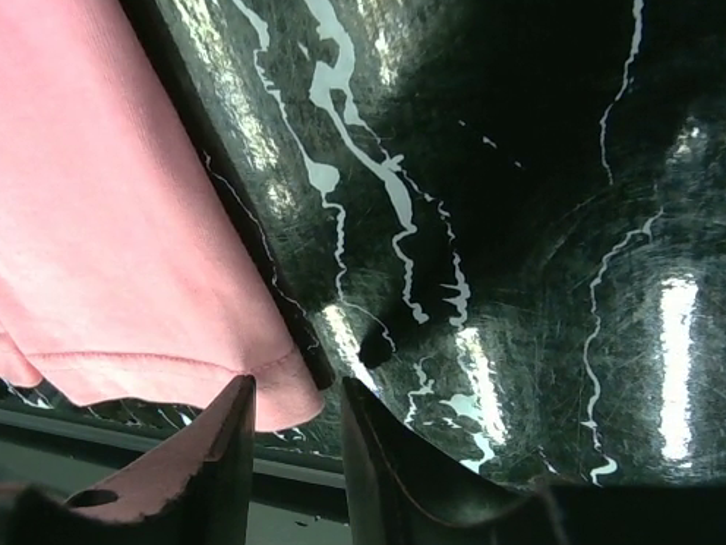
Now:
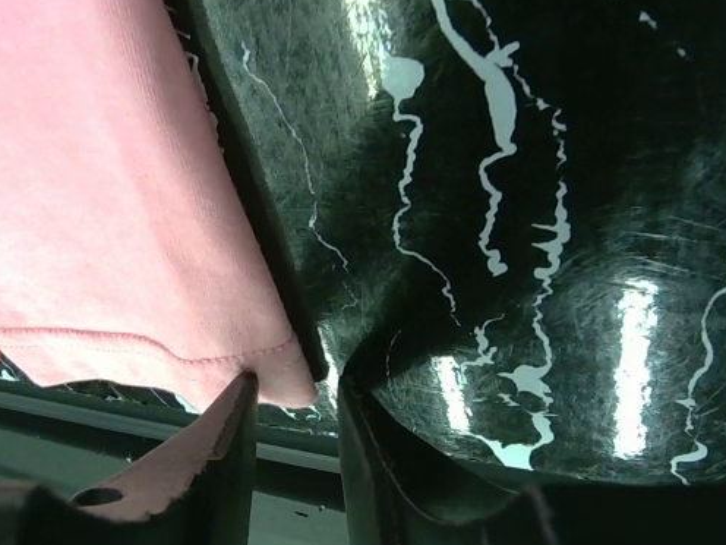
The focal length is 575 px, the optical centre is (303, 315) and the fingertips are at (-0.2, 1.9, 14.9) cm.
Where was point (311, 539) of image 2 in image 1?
out of view
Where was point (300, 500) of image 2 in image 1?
[299, 511]
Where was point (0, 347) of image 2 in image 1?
[42, 372]
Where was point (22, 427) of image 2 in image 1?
[61, 449]
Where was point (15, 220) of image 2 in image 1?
[47, 256]
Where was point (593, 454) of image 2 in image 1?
[528, 468]
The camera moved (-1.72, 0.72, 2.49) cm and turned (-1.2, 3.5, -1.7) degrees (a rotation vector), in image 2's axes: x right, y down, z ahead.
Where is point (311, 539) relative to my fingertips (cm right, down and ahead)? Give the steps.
In image 1: out of view, so can't triangulate
Depth ≈ 22.7 cm
Right of the camera = (x - centre x) × depth / focal length = (311 - 303) × 22.7 / 575 = 0.3 cm
Down from the camera = (y - centre y) × depth / focal length = (539 - 315) × 22.7 / 575 = 8.8 cm
Offset = (right, down, depth) - fingertips = (0.3, 8.8, 22.7) - (-0.2, 1.9, 14.9) = (0.5, 6.9, 7.8) cm
Between the fingers? no
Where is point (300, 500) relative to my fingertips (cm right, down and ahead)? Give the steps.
In image 1: (299, 511)
Lens distortion: small
Without the rotation = (299, 511) rotated by (1.2, -3.5, 1.7) degrees = (258, 497)
Parallax in x = 258 - 300 = -42 px
Pixels from centre = 258 - 303 = -45 px
Depth = (focal length × move right - pixels from centre × move ahead) / parallax = (575 × (-1.72) - (-45) × 2.49) / (-42) = (-989 - (-112.05)) / (-42) = -876.95 / (-42) = 20.9 cm
Right of the camera = (x - centre x) × depth / focal length = (300 - 303) × 20.9 / 575 = -0.1 cm
Down from the camera = (y - centre y) × depth / focal length = (500 - 315) × 20.9 / 575 = 6.7 cm
Offset = (right, down, depth) - fingertips = (-0.1, 6.7, 20.9) - (-0.2, 1.9, 14.9) = (0.1, 4.8, 6.0) cm
Between the fingers? no
